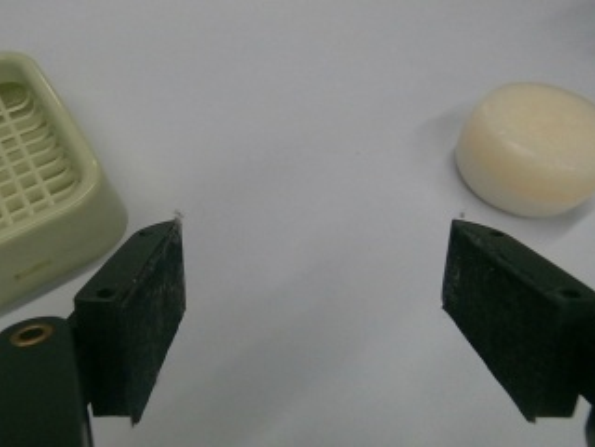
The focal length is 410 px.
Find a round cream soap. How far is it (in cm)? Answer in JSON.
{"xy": [538, 153], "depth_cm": 17.4}
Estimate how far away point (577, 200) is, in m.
0.178
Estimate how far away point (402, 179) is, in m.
0.207
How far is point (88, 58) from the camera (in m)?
0.258
